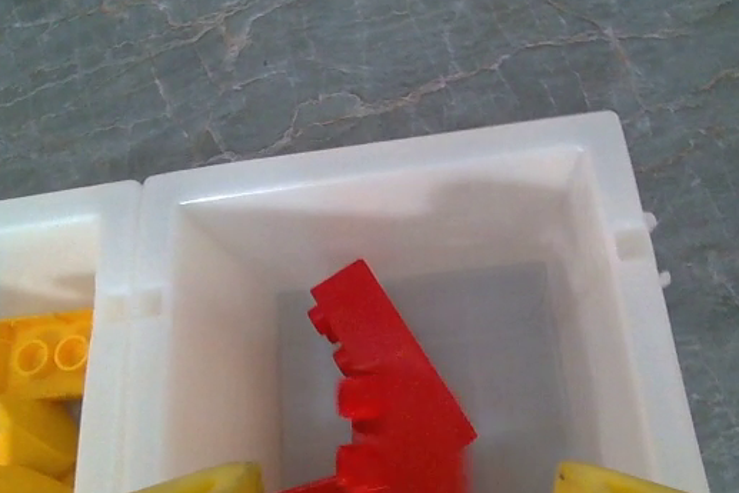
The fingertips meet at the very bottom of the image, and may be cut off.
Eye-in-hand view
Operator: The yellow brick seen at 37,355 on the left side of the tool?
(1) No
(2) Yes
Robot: 2
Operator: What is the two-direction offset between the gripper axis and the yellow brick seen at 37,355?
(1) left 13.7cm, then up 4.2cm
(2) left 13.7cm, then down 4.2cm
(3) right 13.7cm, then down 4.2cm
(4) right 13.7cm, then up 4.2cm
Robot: 2
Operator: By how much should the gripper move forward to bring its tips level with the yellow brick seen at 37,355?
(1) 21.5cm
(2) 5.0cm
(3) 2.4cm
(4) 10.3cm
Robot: 4
